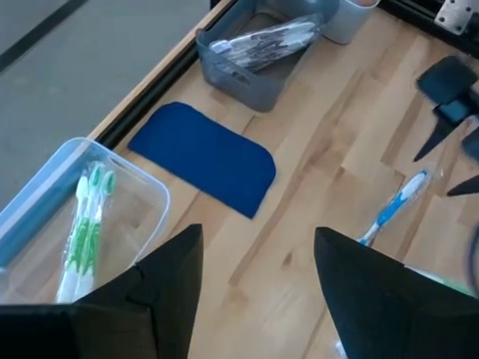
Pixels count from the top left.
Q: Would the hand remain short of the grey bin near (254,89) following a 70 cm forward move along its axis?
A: no
